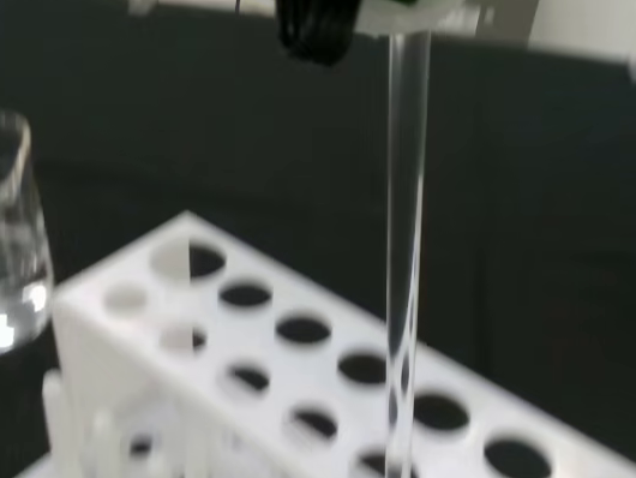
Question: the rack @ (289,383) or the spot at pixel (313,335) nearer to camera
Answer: the rack @ (289,383)

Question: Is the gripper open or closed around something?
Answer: Can't tell from this view

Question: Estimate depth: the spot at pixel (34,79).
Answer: 23.9 inches

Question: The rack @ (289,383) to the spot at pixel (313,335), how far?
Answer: 5.3 inches

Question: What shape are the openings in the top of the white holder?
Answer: The openings are round.

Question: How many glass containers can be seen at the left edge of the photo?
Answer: One

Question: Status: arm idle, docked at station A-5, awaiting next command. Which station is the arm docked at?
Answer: A-5

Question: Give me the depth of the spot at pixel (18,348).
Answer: 14.5 inches

